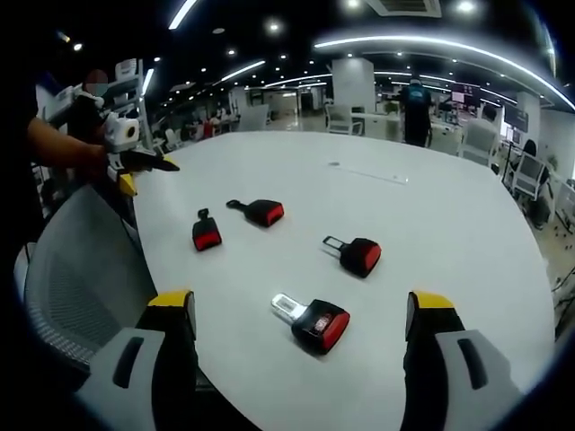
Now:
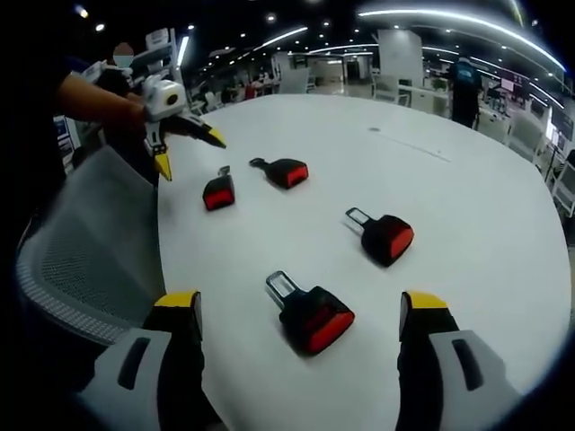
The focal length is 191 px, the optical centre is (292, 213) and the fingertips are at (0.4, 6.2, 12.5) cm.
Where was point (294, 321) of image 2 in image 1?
[304, 330]
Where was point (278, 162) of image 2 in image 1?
[255, 203]
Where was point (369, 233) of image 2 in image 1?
[345, 254]
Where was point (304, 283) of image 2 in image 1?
[302, 299]
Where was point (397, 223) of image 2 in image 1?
[367, 243]
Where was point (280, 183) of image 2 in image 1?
[261, 222]
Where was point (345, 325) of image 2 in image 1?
[344, 324]
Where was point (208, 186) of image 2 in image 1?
[195, 228]
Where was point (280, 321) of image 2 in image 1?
[291, 333]
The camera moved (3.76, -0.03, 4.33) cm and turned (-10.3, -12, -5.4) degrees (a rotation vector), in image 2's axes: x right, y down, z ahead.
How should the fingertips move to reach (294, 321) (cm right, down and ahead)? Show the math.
Match in image 1: (304, 330)
Lens distortion: large, but it mostly cancels out here
With the camera's turn undone = (304, 330) rotated by (10.3, 12, 5.4) degrees = (333, 292)
Parallax in x = 333 - 294 = 39 px
Pixels from centre = 333 - 292 = 41 px
Depth = (focal length * move right - pixels from centre * move ahead) / parallax = (191 * 3.76 - 41 * 4.33) / 39 = (718.16 - 177.53) / 39 = 540.63 / 39 = 13.9 cm
Right of the camera ~ 0.1 cm
Down from the camera ~ 9.0 cm
Offset = (right, down, depth) - fingertips = (0.1, 9.0, 13.9) - (0.4, 6.2, 12.5) = (-0.3, 2.8, 1.4) cm
Between the fingers? no
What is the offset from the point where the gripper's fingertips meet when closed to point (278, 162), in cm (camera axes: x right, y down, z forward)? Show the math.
Match in image 1: (255, 203)
Lens distortion: small
With the camera's turn undone = (255, 203) rotated by (10.3, 12, 5.4) degrees = (298, 167)
Parallax in x = 298 - 278 = 20 px
Pixels from centre = 298 - 292 = 6 px
Depth = (focal length * move right - pixels from centre * move ahead) / parallax = (191 * 3.76 - 6 * 4.33) / 20 = (718.16 - 25.98) / 20 = 692.18 / 20 = 34.6 cm
Right of the camera ~ -2.6 cm
Down from the camera ~ -9.5 cm
Offset = (right, down, depth) - fingertips = (-2.6, -9.5, 34.6) - (0.4, 6.2, 12.5) = (-3.0, -15.7, 22.1) cm
Between the fingers? no
